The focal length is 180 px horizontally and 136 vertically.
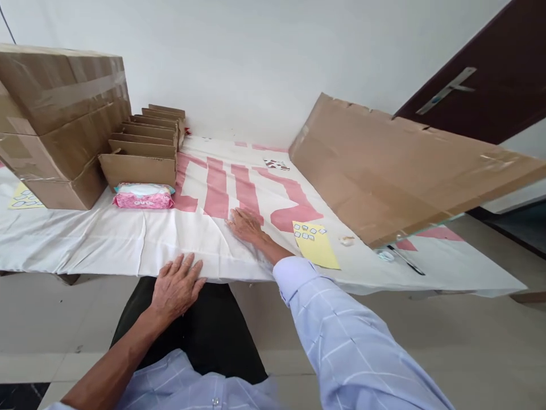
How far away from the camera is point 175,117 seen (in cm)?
75.4

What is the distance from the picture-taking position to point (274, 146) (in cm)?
130.8

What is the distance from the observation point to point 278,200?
0.777m

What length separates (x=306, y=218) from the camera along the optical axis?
2.455 ft

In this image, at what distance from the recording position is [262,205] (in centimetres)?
72.1

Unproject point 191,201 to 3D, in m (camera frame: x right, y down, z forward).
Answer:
(-0.284, -0.015, 0.588)

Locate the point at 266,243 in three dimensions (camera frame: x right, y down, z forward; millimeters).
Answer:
(-17, 130, 474)

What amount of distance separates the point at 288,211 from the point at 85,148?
0.704 metres

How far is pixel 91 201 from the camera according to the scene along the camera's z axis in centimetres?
40.8

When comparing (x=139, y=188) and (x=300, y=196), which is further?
(x=300, y=196)

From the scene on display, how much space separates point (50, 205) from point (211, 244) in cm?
47.7

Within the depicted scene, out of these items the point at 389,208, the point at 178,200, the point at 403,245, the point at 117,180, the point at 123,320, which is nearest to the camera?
the point at 123,320

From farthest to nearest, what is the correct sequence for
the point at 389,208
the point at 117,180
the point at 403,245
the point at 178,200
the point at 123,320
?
the point at 403,245, the point at 389,208, the point at 178,200, the point at 117,180, the point at 123,320

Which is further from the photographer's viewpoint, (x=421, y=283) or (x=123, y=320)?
(x=421, y=283)

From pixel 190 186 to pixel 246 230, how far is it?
0.347 metres

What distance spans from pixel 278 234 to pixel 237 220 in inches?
6.57

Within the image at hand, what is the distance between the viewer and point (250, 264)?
0.491 m

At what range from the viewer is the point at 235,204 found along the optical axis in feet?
2.171

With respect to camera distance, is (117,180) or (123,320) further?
(117,180)

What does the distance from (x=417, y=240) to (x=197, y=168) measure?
0.973m

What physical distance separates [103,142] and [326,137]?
0.853 m

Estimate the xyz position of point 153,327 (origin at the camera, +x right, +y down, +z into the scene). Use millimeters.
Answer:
(-205, 290, 269)

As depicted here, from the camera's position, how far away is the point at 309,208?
807 millimetres
